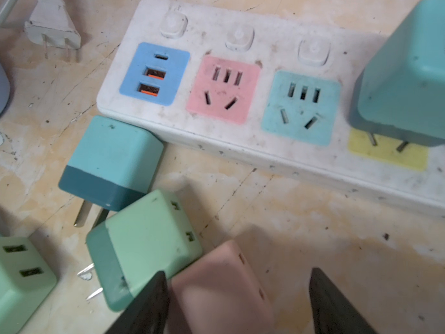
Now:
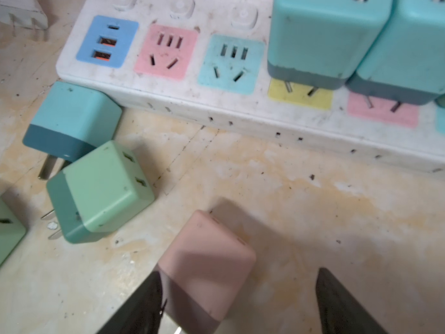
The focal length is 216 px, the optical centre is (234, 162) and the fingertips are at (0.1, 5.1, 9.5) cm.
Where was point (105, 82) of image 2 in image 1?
[154, 122]
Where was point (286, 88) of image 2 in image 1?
[370, 141]
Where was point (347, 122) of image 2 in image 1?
out of view
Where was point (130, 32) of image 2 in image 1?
[180, 63]
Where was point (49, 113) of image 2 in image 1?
[88, 154]
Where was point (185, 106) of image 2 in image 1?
[245, 154]
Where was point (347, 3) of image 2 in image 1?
out of view
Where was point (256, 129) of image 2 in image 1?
[328, 182]
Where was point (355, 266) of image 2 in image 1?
out of view
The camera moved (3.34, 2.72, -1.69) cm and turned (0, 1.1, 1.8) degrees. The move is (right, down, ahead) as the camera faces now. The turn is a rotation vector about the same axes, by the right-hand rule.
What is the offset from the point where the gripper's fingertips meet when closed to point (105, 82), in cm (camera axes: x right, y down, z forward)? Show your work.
Match in image 1: (154, 122)
Lens distortion: small
Without the rotation = (154, 122) rotated by (0, -1.1, -1.8) degrees = (148, 124)
Shift in x = 148 - 105 = 43 px
Pixels from centre = 148 - 234 = -86 px
Depth = (focal length * move right - pixels from centre * move ahead) / shift = (216 * 3.34 - (-86) * (-1.69)) / 43 = (721.44 - 145.34) / 43 = 576.1 / 43 = 13.4 cm
Right of the camera ≈ -8.0 cm
Down from the camera ≈ -4.6 cm
Offset = (right, down, depth) - fingertips = (-8.0, -4.6, 13.4) - (0.1, 5.1, 9.5) = (-8.1, -9.7, 3.9) cm
Between the fingers? no
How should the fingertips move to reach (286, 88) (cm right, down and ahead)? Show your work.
Match in image 1: (370, 141)
Lens distortion: small
Without the rotation = (370, 141) rotated by (0, -1.1, -1.8) degrees = (364, 137)
Shift in x = 364 - 286 = 78 px
Pixels from centre = 364 - 234 = 130 px
Depth = (focal length * move right - pixels from centre * move ahead) / shift = (216 * 3.34 - 130 * (-1.69)) / 78 = (721.44 - (-219.7)) / 78 = 941.14 / 78 = 12.1 cm
Right of the camera ≈ 2.9 cm
Down from the camera ≈ -3.9 cm
Offset = (right, down, depth) - fingertips = (2.9, -3.9, 12.1) - (0.1, 5.1, 9.5) = (2.8, -9.0, 2.6) cm
Between the fingers? no
